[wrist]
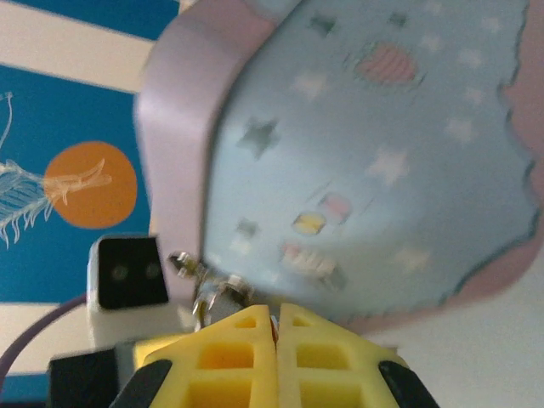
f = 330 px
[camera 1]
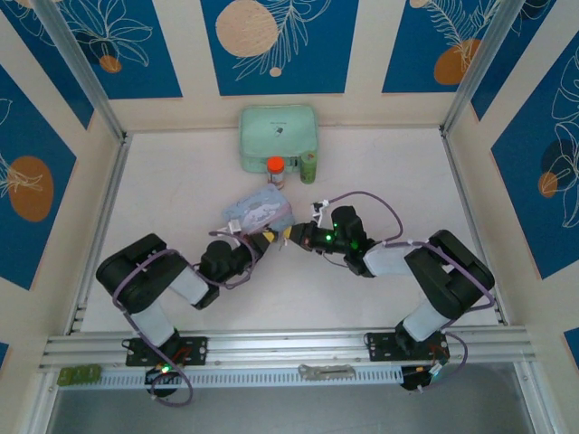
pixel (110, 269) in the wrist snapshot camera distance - 7.0 inches.
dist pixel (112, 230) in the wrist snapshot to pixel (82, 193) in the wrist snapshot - 3.5 inches.
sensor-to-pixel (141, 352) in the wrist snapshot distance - 4.7 inches.
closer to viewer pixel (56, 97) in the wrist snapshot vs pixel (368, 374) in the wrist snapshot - Pixel (368, 374) in the wrist snapshot.
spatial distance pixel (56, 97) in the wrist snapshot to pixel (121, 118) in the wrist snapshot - 4.5 inches.
